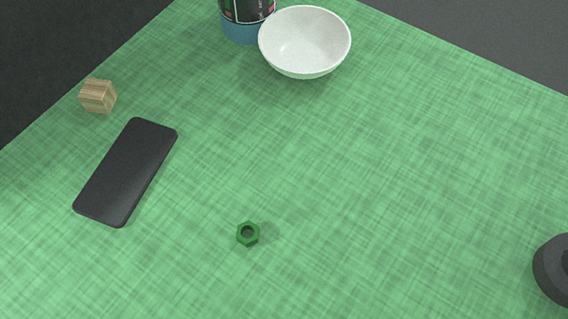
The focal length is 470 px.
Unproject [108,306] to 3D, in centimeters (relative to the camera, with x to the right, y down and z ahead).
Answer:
(-19.4, 16.2, 51.5)

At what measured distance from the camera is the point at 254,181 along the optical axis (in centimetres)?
59.1

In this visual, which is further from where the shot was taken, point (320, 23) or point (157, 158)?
point (320, 23)

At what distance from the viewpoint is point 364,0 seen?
65.97 inches

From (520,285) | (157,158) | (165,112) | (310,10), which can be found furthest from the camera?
(310,10)

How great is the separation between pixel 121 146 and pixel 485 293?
476 millimetres

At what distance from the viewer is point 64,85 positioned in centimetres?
82.6

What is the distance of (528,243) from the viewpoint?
54.9cm

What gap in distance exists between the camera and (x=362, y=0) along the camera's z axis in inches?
65.97

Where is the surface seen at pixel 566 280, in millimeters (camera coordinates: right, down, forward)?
(298, 128, 492)

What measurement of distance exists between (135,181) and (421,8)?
1384mm

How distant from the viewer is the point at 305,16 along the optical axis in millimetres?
696

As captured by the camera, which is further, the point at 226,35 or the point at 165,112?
the point at 226,35

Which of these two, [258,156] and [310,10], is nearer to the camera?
[258,156]

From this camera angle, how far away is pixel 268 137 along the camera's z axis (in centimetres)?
62.5

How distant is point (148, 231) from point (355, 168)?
269 mm

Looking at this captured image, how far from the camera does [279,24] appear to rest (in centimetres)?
69.1

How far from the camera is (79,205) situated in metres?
0.567

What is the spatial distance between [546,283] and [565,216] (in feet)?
0.349

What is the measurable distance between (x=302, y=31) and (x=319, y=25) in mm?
27

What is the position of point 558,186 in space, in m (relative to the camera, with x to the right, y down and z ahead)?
(0.346, 0.034, 0.587)

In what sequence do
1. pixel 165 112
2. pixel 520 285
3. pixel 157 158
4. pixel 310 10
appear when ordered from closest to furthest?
pixel 520 285
pixel 157 158
pixel 165 112
pixel 310 10

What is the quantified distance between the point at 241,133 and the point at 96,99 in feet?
0.644
